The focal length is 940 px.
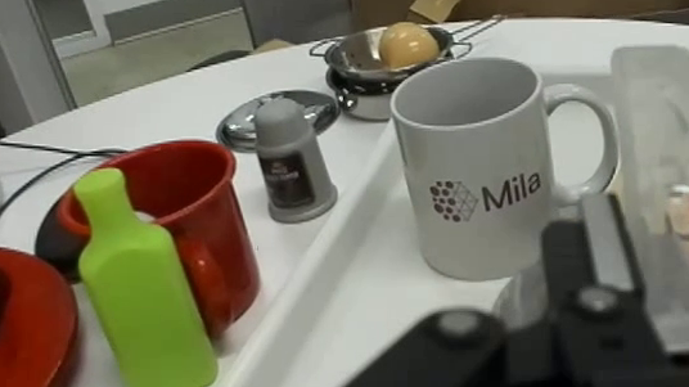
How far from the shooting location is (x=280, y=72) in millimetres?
807

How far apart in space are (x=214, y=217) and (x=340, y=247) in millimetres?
73

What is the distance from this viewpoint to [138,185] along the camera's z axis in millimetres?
554

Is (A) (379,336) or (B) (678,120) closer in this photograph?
(B) (678,120)

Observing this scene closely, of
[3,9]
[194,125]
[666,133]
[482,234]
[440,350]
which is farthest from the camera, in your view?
[3,9]

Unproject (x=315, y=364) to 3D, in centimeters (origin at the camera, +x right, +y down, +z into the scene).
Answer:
(-1.3, 8.6, 48.9)

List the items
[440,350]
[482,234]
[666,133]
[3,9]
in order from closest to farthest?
1. [440,350]
2. [666,133]
3. [482,234]
4. [3,9]

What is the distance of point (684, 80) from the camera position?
0.595 feet

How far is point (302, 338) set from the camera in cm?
49.5

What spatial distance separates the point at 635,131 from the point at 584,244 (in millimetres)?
33

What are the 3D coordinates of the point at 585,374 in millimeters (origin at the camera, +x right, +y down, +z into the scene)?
(28, 21, 107)

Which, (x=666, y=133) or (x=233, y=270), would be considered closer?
(x=666, y=133)

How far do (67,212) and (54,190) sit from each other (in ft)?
0.655

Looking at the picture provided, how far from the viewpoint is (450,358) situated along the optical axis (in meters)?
0.115

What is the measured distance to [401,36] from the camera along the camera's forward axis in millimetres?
717

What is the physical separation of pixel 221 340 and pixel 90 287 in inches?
3.55

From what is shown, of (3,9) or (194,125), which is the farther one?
(3,9)

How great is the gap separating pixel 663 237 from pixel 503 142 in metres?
0.321

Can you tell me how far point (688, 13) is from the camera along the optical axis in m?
0.904

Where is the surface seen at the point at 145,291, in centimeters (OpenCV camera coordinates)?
(-9.0, 4.5, 46.6)

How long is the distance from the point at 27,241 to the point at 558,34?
0.433 metres

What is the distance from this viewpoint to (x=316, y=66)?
80.9 cm

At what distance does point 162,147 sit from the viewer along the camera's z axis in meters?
0.558
